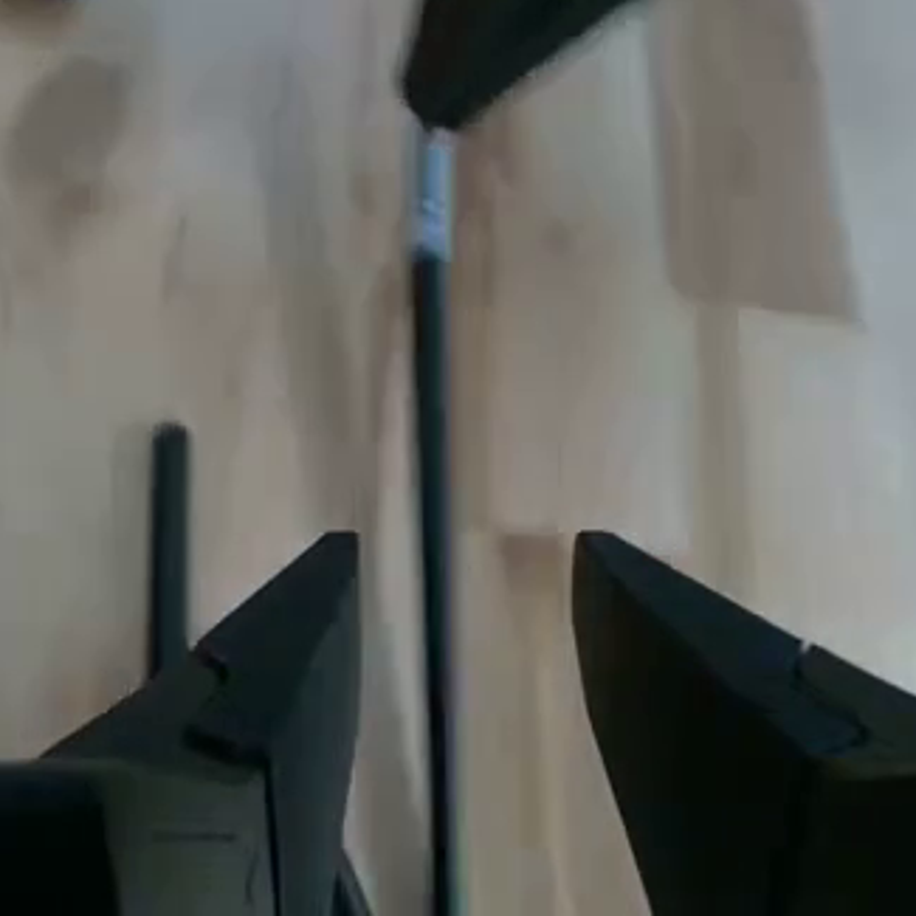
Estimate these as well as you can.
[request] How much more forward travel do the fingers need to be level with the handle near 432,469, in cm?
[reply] Roughly 3.8cm
